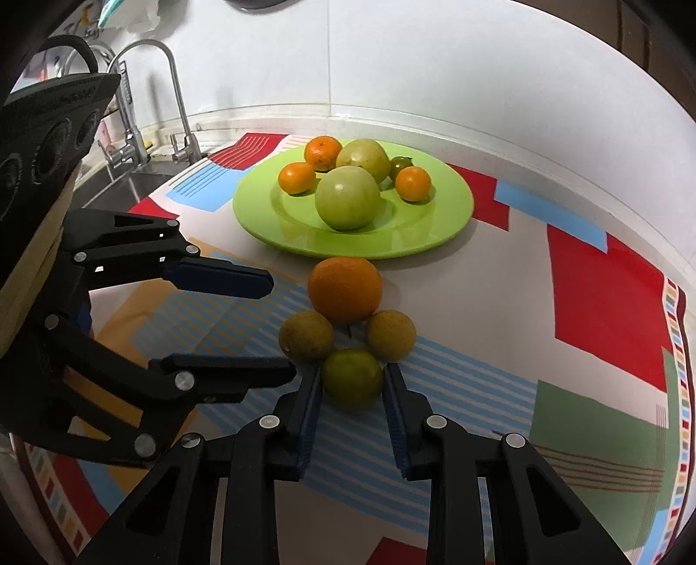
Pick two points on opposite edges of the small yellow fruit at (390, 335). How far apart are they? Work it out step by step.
Real size ≈ 2.6 cm
Edges: (367, 324), (413, 347)
Size in the image = √((413 − 367)² + (347 − 324)²) = 51 px
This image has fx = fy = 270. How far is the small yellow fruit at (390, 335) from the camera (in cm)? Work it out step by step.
Distance = focal length × real size ÷ size in the image = 270 × 2.6 ÷ 51 = 13.8 cm
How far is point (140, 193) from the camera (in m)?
0.342
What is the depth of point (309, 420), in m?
0.083
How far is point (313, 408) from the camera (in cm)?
9.3
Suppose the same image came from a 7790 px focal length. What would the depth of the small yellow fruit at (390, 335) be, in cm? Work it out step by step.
Distance = focal length × real size ÷ size in the image = 7790 × 2.6 ÷ 51 = 397.1 cm
